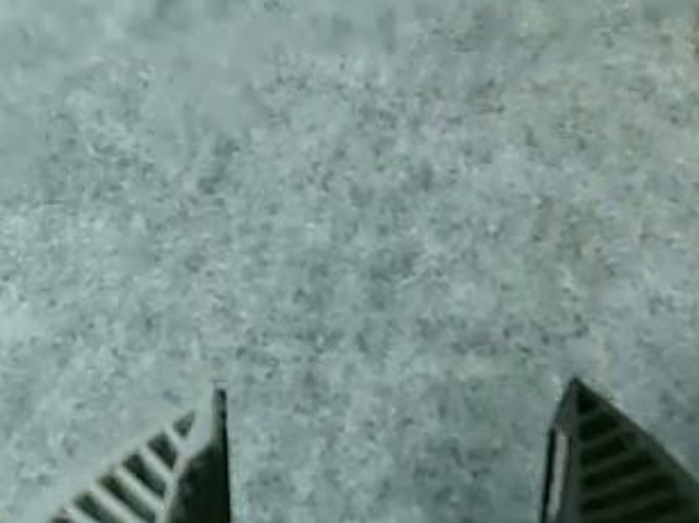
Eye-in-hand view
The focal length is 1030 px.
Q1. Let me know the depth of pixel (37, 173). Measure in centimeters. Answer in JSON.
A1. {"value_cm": 17.8}

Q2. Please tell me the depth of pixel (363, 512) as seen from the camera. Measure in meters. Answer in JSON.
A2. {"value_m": 0.153}

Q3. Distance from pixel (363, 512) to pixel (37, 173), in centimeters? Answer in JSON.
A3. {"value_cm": 8.0}

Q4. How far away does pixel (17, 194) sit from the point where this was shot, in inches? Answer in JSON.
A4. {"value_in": 7.0}

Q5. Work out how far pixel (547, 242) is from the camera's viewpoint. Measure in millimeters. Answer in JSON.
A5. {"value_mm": 162}

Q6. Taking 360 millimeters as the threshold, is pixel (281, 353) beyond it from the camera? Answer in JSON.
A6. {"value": false}

